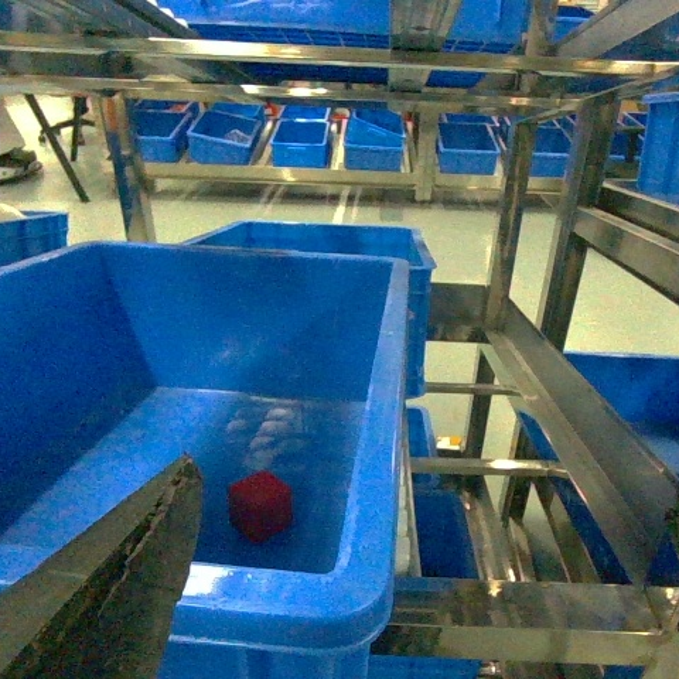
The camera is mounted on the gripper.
Operator: distance camera the red block at pixel (262, 495)
In millimetres, please.
Robot: 424 millimeters
Operator: Find the gripper displacement, left-right and up-down in the camera view, that aligns it with the red block at pixel (262, 495). In millimetres, please.
Robot: Left: 106 millimeters / down: 236 millimeters
